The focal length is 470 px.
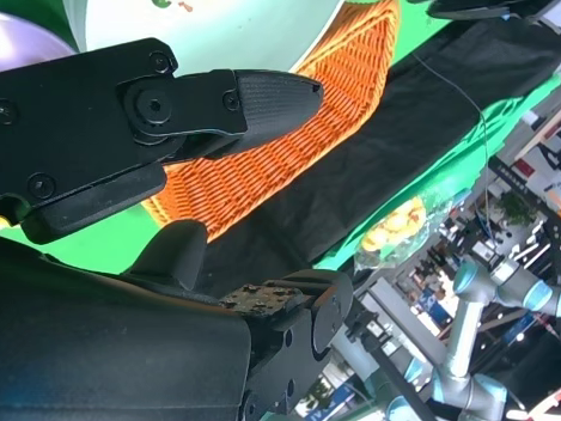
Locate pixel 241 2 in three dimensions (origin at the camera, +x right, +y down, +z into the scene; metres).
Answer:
(-0.032, -0.168, 0.374)

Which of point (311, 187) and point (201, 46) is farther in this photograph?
point (311, 187)

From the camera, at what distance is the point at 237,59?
1.266 feet

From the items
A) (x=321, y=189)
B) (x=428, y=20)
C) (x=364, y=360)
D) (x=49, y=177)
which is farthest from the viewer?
(x=364, y=360)

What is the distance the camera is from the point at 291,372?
0.11 m

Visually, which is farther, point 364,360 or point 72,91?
point 364,360

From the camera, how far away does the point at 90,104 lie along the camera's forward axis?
0.255 feet

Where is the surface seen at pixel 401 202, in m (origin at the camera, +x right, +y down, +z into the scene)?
(0.262, -0.017, 1.017)

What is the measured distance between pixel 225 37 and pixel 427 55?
0.86m

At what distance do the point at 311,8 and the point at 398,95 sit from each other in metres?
0.76

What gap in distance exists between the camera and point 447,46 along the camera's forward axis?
44.50 inches

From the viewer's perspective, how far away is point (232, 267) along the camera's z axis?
0.94 m

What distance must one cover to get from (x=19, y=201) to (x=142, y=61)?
3.4 centimetres

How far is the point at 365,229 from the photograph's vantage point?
3.318ft

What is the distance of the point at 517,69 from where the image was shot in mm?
1109

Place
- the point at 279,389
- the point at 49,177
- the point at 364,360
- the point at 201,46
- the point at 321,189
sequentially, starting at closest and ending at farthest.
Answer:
the point at 49,177 < the point at 279,389 < the point at 201,46 < the point at 321,189 < the point at 364,360

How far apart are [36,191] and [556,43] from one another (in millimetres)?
1326

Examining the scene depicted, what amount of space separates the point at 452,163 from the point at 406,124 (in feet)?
0.49

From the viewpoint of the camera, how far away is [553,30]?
1139 millimetres

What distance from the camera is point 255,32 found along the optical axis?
38.2cm

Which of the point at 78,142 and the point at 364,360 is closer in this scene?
the point at 78,142

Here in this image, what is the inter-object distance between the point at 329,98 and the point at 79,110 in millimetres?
516

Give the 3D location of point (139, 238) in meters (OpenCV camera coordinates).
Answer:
(-0.175, 0.035, 0.571)
